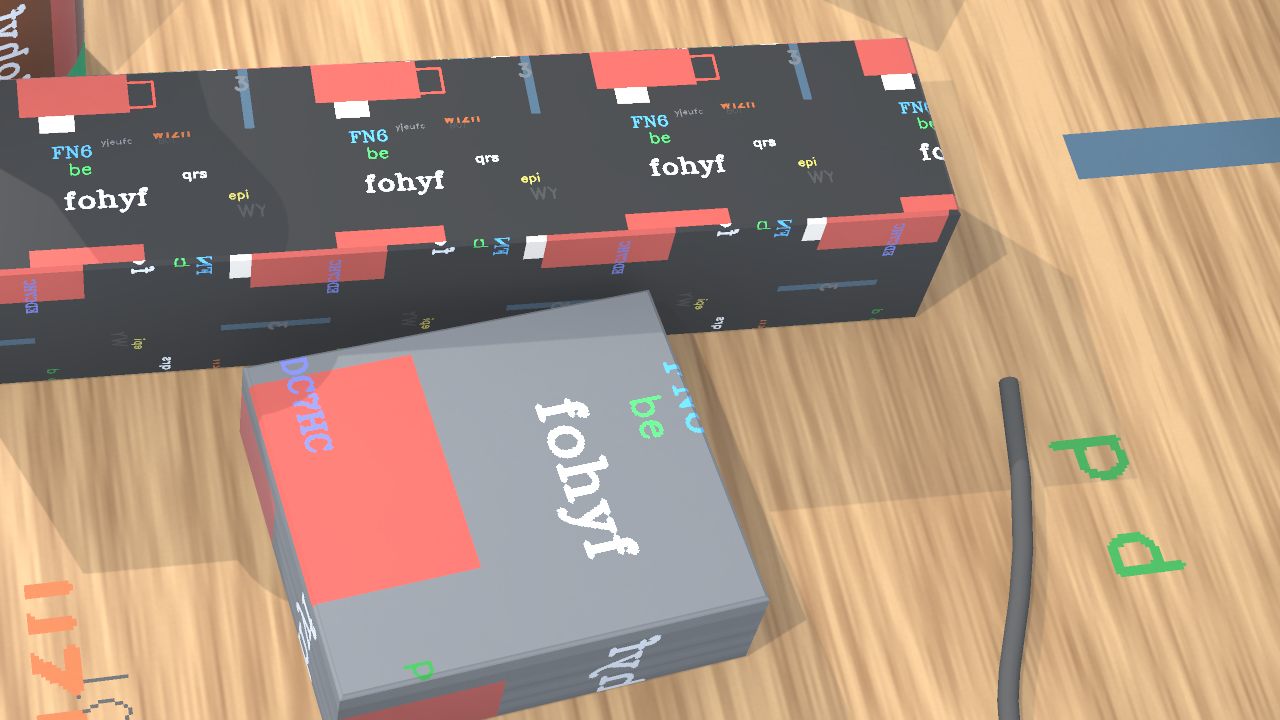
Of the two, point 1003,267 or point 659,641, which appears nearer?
point 659,641

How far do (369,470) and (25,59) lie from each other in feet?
0.361

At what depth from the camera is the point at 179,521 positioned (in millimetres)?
473

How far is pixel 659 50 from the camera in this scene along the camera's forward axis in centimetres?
50.3

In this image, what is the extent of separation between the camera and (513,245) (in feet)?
1.554

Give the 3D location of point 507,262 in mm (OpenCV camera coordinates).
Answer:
(-25, -19, 478)

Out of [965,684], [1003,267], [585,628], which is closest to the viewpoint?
[585,628]

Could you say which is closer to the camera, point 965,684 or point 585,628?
point 585,628

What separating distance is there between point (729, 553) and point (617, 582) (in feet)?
0.072

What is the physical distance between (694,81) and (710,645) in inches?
4.47

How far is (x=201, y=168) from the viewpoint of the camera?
1.542 feet

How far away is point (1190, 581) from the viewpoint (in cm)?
50.1

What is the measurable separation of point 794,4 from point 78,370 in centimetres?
18.4

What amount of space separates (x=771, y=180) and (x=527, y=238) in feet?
0.167

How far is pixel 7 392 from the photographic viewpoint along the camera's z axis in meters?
0.482

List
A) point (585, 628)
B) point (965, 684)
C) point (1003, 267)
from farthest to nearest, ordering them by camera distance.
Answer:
point (1003, 267) > point (965, 684) > point (585, 628)

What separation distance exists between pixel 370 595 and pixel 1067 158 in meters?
0.200

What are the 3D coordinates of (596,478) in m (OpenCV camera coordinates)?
(-0.008, 0.022, 0.463)

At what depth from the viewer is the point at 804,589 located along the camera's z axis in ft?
1.594

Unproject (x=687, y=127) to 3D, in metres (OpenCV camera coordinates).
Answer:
(0.009, -0.046, 0.493)

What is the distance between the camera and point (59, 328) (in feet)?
1.539

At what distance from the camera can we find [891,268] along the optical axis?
0.506m

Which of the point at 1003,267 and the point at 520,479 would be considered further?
the point at 1003,267
